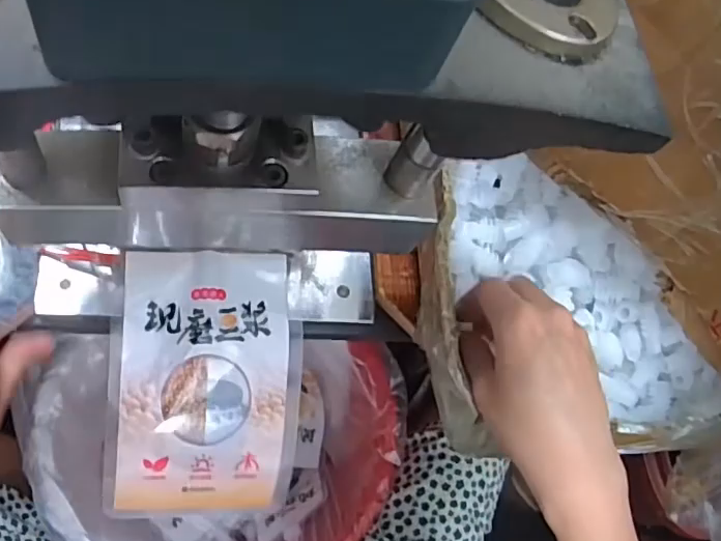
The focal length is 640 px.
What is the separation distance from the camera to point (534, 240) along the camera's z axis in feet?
1.277

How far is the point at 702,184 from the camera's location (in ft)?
0.934

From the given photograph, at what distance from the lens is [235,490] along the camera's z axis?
33.8 cm

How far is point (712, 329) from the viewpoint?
0.342 meters

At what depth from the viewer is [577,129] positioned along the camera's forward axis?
6.38 inches

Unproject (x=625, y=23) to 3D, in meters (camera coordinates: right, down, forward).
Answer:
(0.089, -0.076, 0.179)

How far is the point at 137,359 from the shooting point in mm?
316

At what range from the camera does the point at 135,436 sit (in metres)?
0.308

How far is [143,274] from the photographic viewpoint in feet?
1.082

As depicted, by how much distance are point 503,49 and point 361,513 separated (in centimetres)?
49.3

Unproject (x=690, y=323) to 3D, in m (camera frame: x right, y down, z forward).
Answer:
(0.206, 0.026, 0.352)

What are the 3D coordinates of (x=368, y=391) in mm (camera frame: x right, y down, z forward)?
(9, 113, 600)

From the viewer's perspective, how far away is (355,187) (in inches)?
11.89
